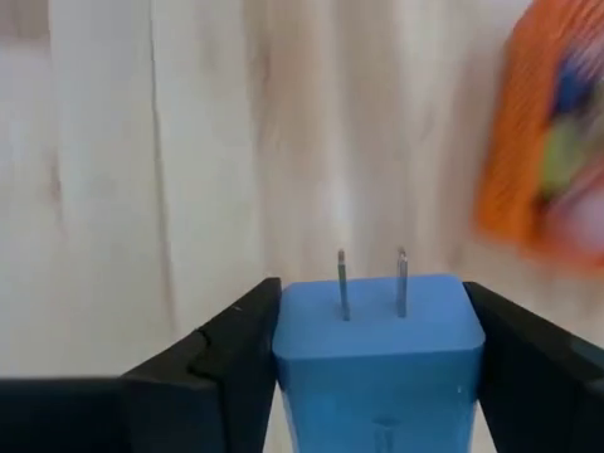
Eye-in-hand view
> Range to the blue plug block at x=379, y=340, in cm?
roughly 8.3 centimeters
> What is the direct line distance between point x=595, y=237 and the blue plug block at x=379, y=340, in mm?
roughly 178 millimeters
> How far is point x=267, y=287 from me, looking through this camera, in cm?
roughly 10.1 centimeters
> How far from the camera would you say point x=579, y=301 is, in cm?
roughly 22.3 centimeters
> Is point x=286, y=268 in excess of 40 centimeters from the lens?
no
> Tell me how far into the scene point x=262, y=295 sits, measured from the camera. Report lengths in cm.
roughly 9.6 centimeters
